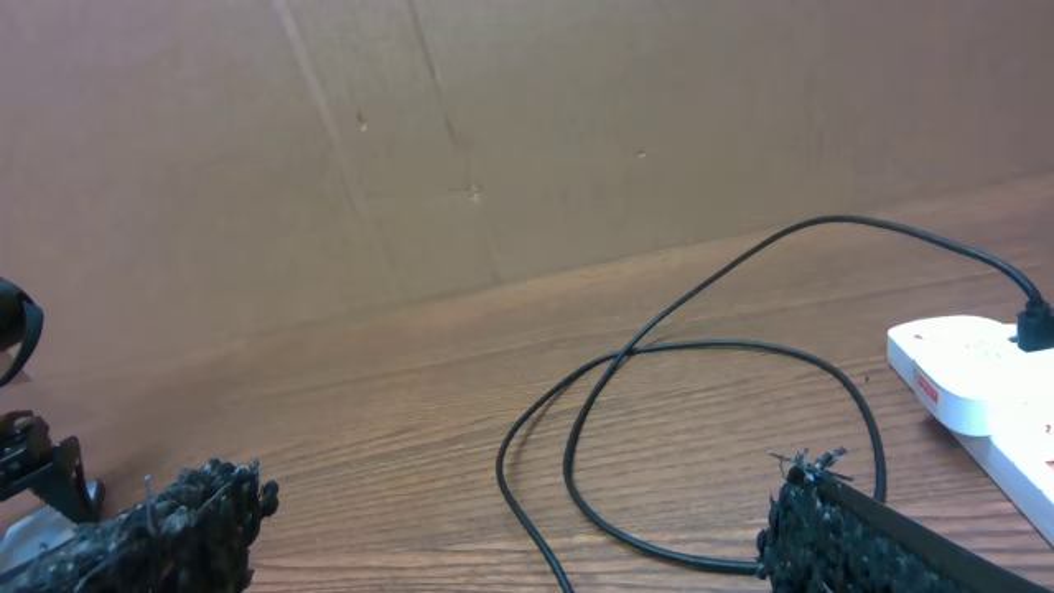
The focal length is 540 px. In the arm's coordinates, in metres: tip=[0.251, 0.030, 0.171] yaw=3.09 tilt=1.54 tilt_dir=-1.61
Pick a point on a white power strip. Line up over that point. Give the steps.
White power strip: pixel (982, 381)
Going straight down, the gripper lands: below the picture
Offset right in the picture ≈ 0.196 m
Offset up in the picture ≈ 0.147 m
Picture right, in the arm's axes = (cos(yaw), sin(yaw)) = (cos(3.09), sin(3.09)) = (-0.999, 0.052)
Picture up, in the arm's axes = (-sin(yaw), cos(yaw)) = (-0.052, -0.999)
Move = offset right * picture right + offset up * picture up = 0.196 * (-0.999, 0.052) + 0.147 * (-0.052, -0.999) = (-0.203, -0.137) m
Goal = tip + move = (0.251, 0.030) + (-0.203, -0.137) = (0.048, -0.107) m
Length of the move = sqrt((-0.203)^2 + (-0.137)^2) = 0.245 m
Already lined up (within 0.02 m)? 0.245 >= 0.02, so no
